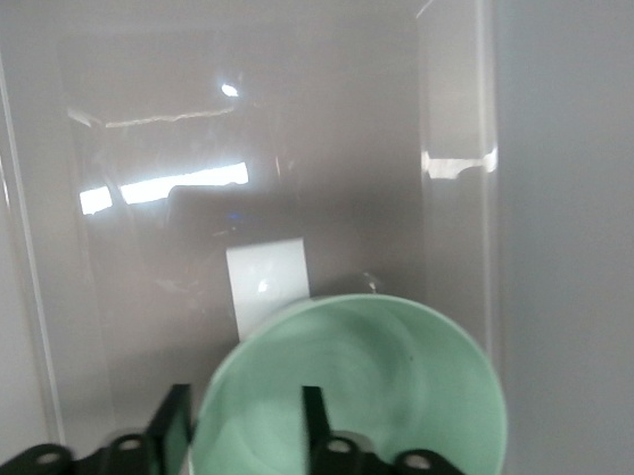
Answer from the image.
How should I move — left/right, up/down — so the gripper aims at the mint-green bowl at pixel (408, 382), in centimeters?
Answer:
7.4 to the right; 0.0 up
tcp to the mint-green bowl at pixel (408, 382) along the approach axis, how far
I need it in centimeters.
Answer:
4.4
